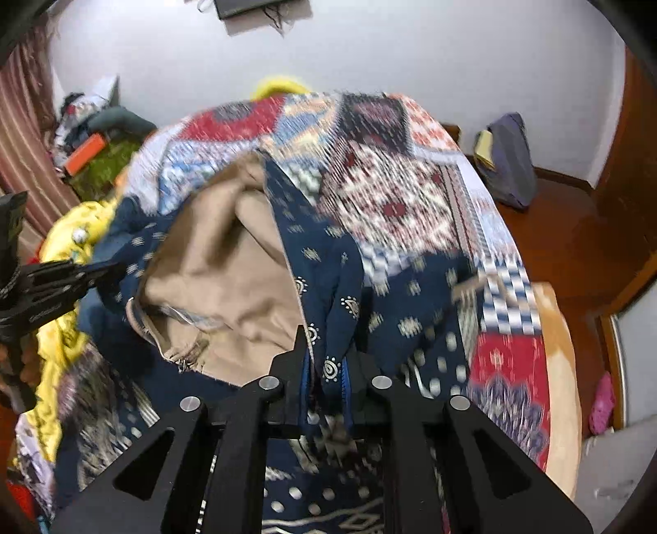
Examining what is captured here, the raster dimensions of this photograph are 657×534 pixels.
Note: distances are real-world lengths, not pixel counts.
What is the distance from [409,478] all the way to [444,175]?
1.425 feet

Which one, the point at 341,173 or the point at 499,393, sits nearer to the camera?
the point at 499,393

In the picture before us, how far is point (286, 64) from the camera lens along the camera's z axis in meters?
0.849

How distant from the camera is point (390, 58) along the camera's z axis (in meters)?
0.780

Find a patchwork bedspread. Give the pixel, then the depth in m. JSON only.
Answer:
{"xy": [394, 197], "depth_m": 0.347}

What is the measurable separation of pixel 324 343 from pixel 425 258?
0.355 ft

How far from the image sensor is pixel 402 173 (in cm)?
37.3

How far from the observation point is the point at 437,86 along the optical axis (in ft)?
2.772

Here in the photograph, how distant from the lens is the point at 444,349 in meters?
0.173

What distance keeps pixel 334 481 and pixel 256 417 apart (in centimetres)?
13.0

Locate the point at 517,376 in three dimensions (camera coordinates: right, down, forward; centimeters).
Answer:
(17.0, 9.0, 15.5)

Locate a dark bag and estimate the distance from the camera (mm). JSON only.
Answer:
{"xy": [509, 160], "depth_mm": 832}

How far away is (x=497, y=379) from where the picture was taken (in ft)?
0.518

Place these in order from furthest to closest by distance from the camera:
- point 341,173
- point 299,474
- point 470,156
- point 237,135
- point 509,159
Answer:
point 470,156
point 509,159
point 237,135
point 341,173
point 299,474

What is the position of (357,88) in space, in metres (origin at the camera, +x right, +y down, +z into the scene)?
(0.168, -0.840, 0.931)

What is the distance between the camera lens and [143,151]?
43.2 cm

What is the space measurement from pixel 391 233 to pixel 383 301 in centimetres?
16.9

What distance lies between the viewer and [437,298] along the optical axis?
16.1 centimetres

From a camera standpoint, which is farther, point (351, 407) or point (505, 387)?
point (505, 387)
